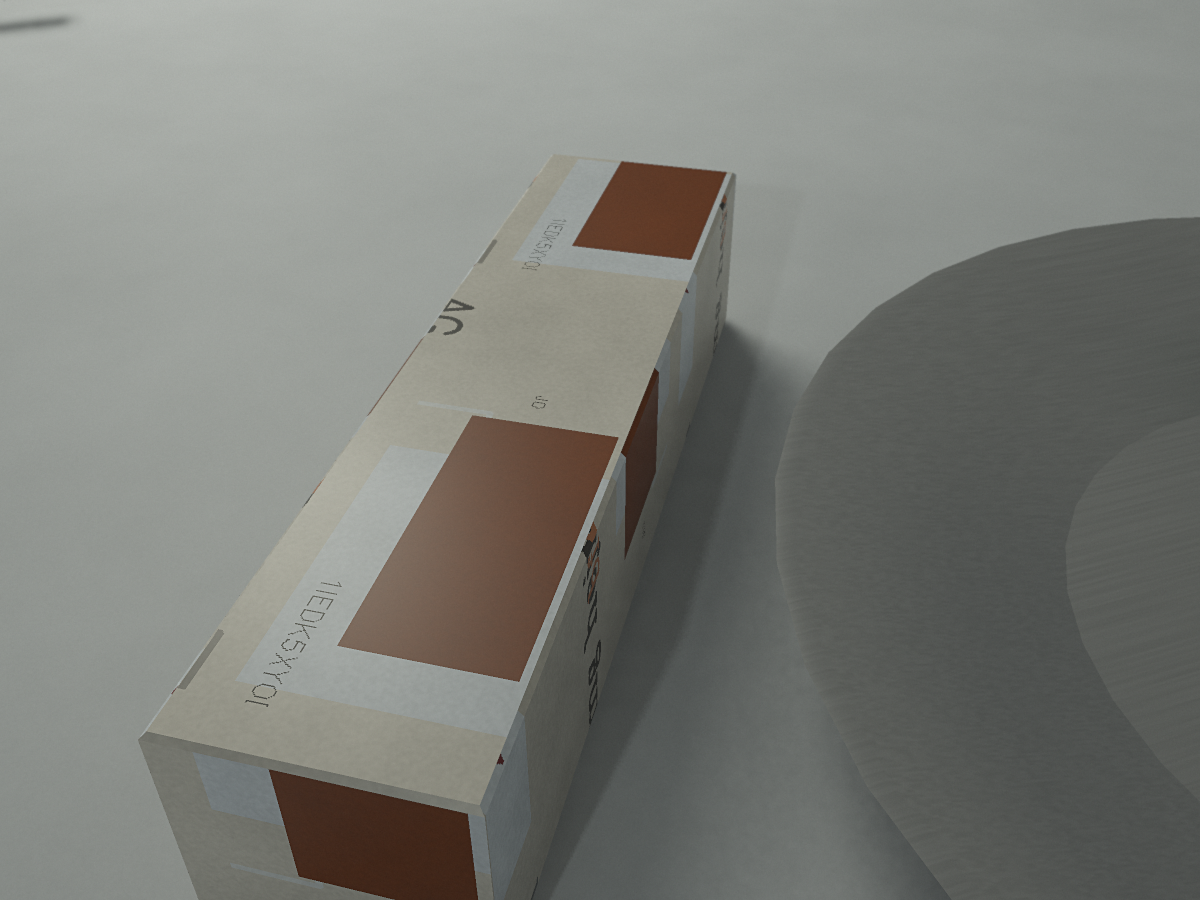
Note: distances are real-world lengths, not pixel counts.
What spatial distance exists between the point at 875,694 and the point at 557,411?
0.208 feet

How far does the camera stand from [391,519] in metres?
0.163

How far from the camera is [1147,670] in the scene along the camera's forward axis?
18.4 centimetres

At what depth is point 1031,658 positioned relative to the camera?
0.181 m

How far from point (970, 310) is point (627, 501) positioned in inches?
4.04

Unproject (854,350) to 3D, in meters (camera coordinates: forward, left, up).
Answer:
(0.227, -0.049, 0.019)

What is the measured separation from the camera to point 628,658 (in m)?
0.192

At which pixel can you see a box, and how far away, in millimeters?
(460, 567), 155 millimeters

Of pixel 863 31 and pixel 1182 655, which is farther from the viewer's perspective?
pixel 863 31

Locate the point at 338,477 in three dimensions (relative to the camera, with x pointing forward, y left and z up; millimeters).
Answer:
(170, 38, -4)

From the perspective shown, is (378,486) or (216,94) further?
(216,94)

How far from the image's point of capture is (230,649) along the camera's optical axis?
14.4cm

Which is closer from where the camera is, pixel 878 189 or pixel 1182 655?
pixel 1182 655

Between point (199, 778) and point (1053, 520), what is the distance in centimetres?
15.0

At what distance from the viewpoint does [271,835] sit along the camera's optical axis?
13.9 centimetres

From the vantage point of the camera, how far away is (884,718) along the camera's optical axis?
6.20 inches

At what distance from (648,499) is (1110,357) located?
0.110 meters

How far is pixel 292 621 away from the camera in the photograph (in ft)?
0.483
